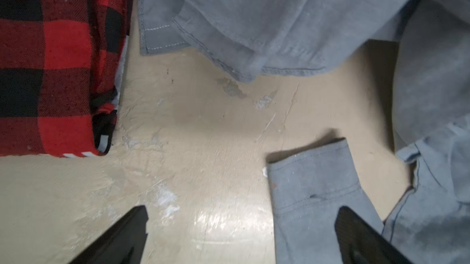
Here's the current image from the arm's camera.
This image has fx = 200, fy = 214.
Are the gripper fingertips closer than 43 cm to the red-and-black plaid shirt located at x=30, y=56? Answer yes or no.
yes
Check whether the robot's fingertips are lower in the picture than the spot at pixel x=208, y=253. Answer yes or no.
no
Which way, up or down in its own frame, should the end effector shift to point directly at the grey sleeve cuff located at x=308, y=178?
down
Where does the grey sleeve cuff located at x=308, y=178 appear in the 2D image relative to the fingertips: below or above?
above
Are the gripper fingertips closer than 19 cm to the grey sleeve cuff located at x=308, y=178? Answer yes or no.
yes
